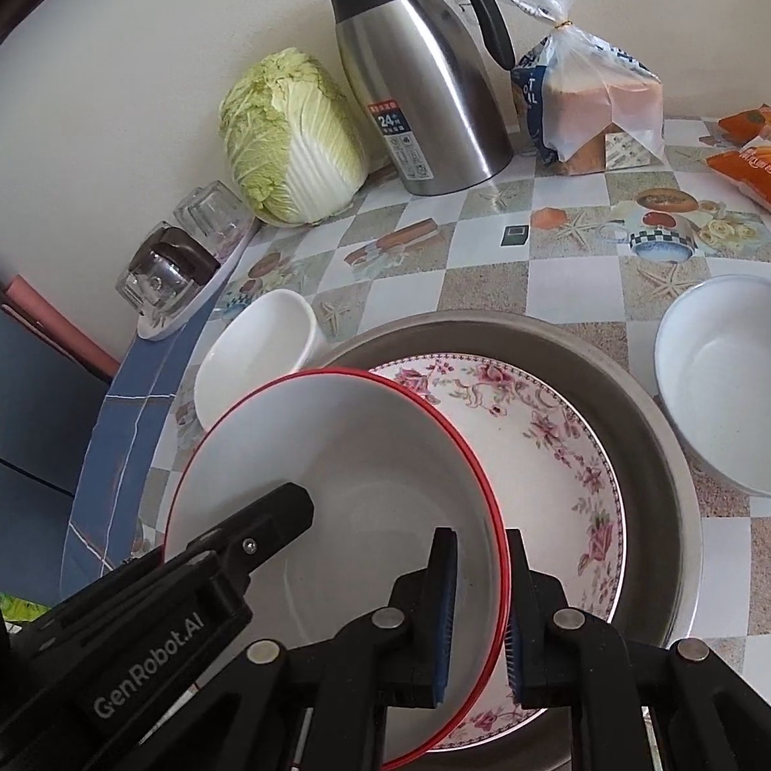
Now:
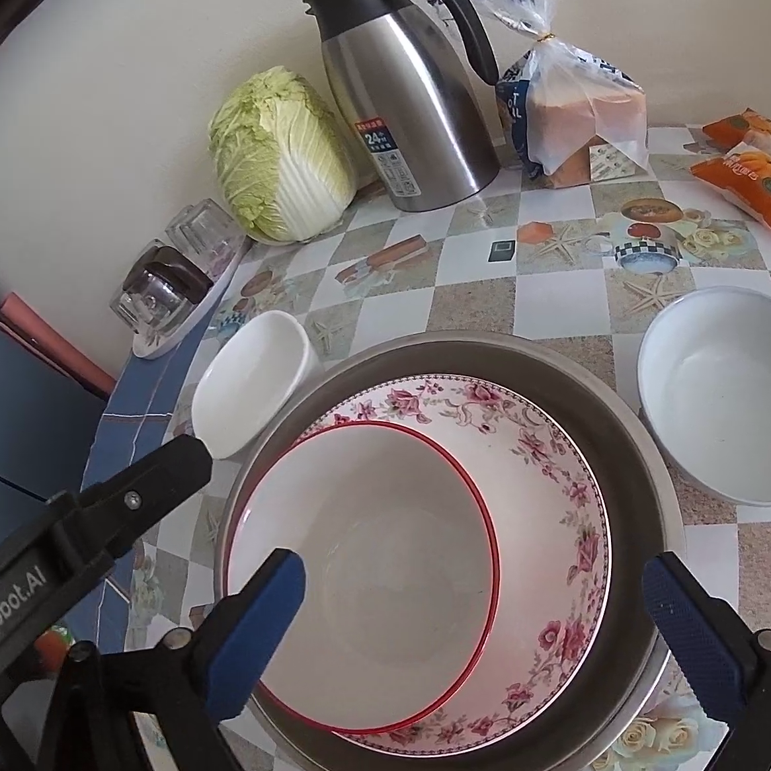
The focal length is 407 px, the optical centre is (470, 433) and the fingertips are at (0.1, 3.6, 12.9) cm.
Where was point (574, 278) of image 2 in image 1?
[588, 264]
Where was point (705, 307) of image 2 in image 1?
[723, 294]
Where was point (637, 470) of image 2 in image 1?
[653, 457]
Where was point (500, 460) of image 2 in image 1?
[511, 444]
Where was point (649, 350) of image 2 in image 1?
[666, 336]
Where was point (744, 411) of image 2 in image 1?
[761, 402]
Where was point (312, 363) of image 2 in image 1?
[318, 342]
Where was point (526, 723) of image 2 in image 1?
[531, 718]
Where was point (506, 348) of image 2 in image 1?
[520, 329]
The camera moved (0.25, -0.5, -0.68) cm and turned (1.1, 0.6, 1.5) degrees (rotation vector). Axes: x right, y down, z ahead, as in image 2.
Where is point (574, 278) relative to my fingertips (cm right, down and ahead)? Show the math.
Same point in image 1: (588, 264)
Lens distortion: too large to triangulate
Depth ≈ 27.7 cm
Right of the camera ≈ 7.6 cm
Down from the camera ≈ -11.4 cm
Offset = (right, down, depth) − fingertips = (7.6, -11.4, 27.7) − (0.1, 3.6, 12.9) = (7.5, -15.0, 14.8) cm
Between the fingers? no
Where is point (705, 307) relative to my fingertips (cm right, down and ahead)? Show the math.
Same point in image 1: (723, 294)
Lens distortion: too large to triangulate
Depth ≈ 18.0 cm
Right of the camera ≈ 12.3 cm
Down from the camera ≈ -6.6 cm
Offset = (right, down, depth) − fingertips = (12.3, -6.6, 18.0) − (0.1, 3.6, 12.9) = (12.2, -10.2, 5.1) cm
Between the fingers? no
